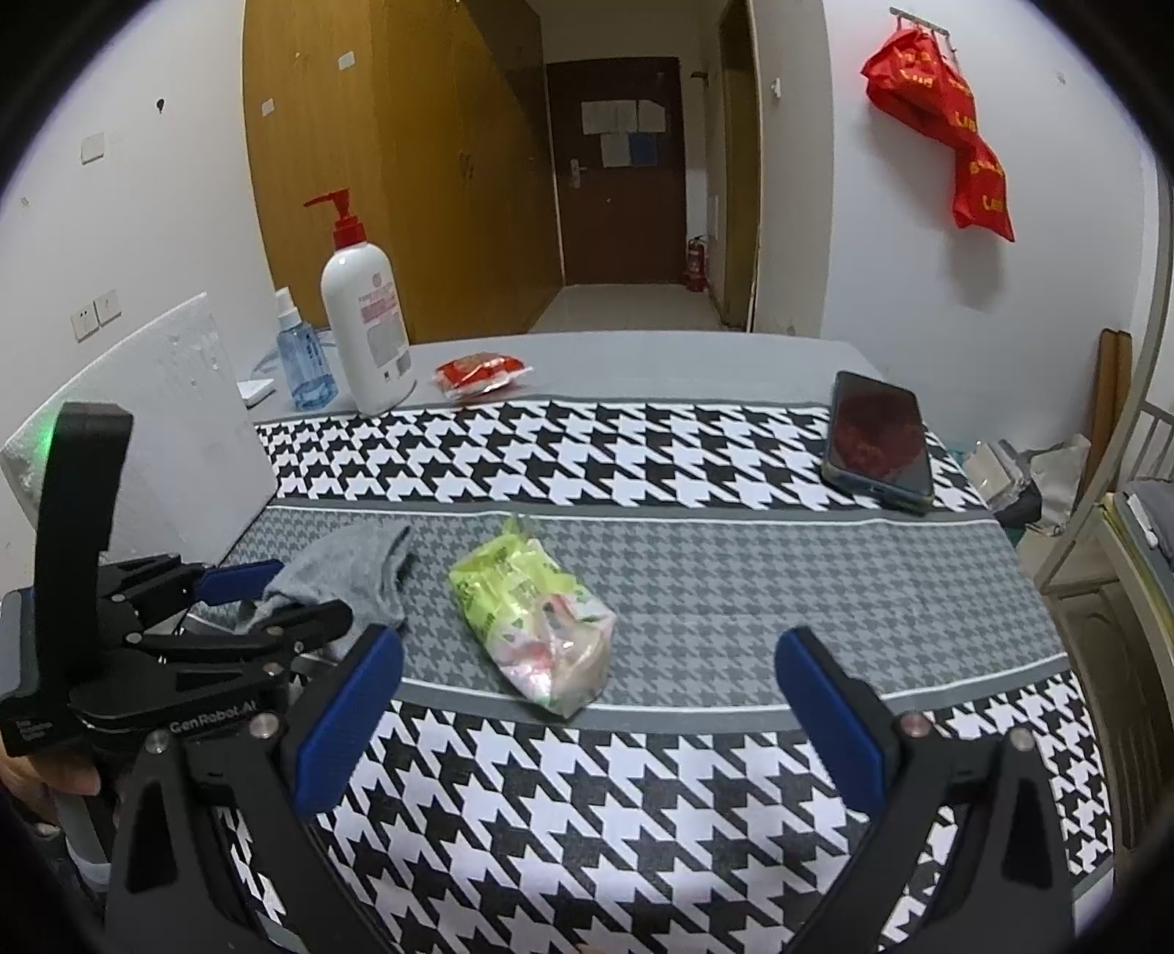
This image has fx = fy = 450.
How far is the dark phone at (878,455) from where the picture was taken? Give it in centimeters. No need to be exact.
24 centimeters.
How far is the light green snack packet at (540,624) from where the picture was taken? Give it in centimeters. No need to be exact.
15 centimeters.
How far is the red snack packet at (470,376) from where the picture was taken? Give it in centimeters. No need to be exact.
34 centimeters.
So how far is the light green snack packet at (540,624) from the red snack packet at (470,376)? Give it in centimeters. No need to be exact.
25 centimeters.
